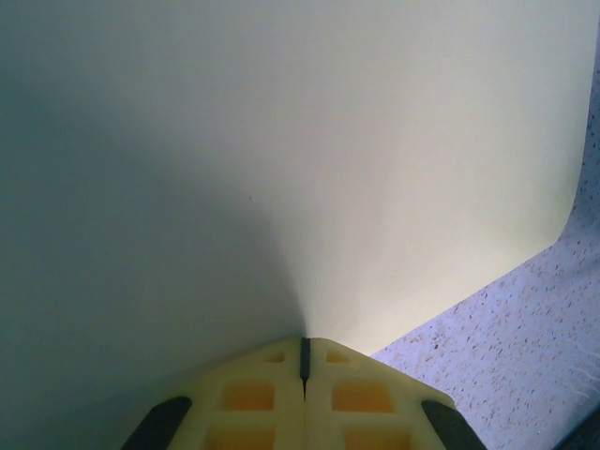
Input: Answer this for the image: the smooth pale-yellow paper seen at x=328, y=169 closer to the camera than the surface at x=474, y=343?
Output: yes
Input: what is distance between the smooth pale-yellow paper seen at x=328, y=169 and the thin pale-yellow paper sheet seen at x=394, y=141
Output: 21mm
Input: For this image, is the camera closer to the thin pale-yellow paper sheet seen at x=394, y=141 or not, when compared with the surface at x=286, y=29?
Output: no
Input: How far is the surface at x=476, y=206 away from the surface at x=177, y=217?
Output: 97mm
